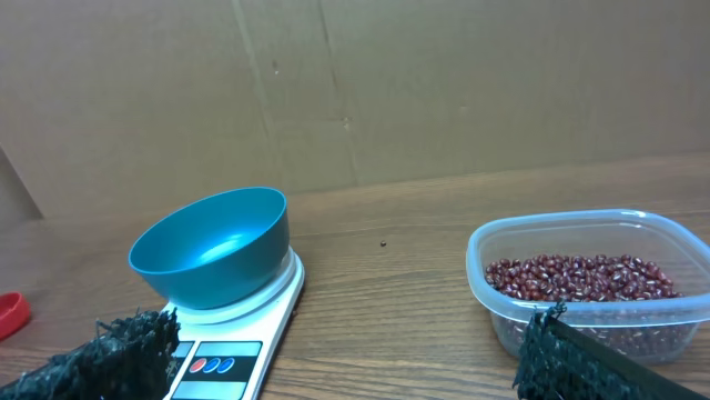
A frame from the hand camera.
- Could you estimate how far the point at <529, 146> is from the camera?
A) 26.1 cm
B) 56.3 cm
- B
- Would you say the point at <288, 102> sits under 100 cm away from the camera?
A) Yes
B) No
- A
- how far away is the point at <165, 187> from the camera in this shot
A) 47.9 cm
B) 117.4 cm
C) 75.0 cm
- C
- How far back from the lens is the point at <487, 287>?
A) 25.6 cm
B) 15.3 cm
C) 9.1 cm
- A
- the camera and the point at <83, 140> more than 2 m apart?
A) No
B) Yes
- A
